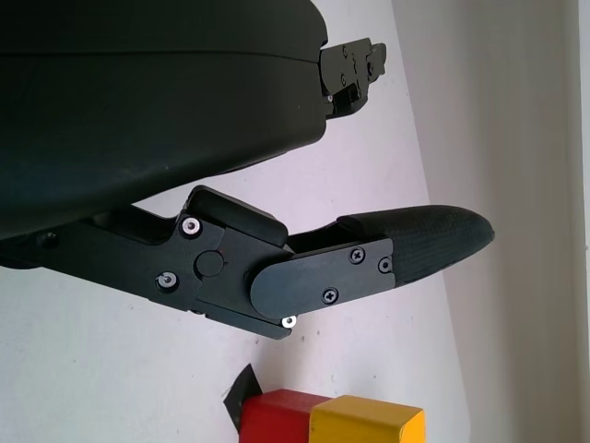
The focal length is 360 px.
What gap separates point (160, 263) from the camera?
7.5cm

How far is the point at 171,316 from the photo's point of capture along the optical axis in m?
0.170

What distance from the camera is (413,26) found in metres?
0.442

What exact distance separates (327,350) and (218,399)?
11.0cm

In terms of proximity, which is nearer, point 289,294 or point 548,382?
point 289,294

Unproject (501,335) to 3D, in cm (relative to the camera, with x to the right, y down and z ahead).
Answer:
(32.2, 18.2, 55.7)

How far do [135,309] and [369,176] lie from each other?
26.0cm

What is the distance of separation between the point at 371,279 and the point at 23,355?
12.0 cm

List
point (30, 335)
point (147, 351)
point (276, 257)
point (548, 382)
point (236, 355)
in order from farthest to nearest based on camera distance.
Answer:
point (548, 382) > point (236, 355) > point (147, 351) > point (30, 335) > point (276, 257)

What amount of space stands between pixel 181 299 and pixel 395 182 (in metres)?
0.369

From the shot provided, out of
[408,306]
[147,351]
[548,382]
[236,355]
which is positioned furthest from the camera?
[548,382]

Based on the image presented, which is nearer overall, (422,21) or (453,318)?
(422,21)

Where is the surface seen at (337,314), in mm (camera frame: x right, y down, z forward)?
(36, 77, 290)

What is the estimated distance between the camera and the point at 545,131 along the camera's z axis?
428mm

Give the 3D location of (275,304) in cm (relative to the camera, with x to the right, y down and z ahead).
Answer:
(-0.4, 2.0, 8.4)

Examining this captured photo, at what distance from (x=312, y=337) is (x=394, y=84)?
12.57 inches

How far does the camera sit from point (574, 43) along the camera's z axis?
0.383 meters

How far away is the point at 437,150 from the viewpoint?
491mm

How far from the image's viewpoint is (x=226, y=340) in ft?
0.643

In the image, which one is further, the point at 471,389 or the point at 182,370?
the point at 471,389

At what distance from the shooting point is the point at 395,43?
44.6 centimetres

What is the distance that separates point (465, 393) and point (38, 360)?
68.4cm

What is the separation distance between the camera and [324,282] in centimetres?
8.6
